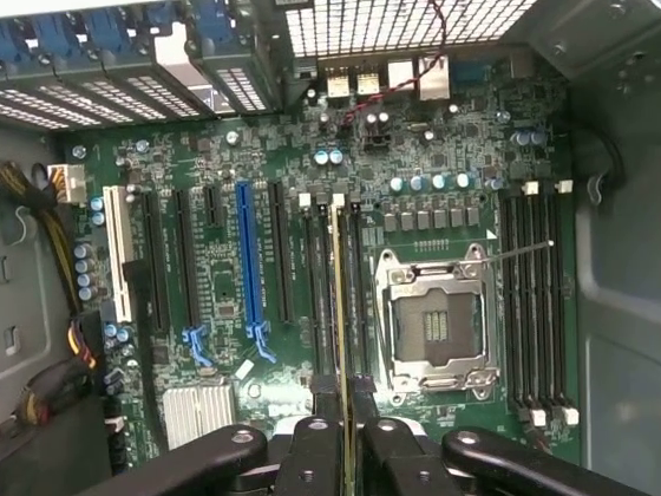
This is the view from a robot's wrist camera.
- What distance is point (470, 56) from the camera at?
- 0.267 m.
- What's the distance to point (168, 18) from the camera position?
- 0.176 m.
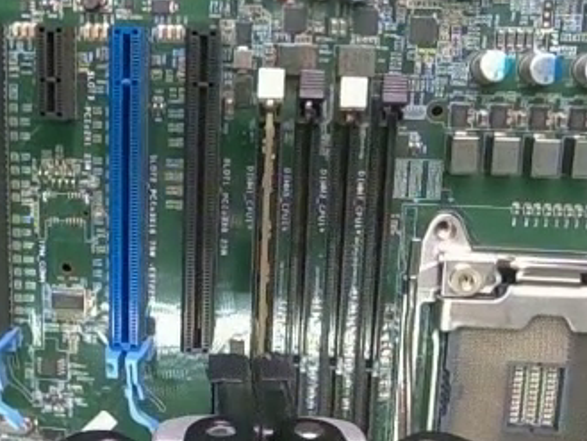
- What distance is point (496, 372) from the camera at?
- 0.207 m.
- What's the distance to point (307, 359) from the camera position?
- 0.205 m.
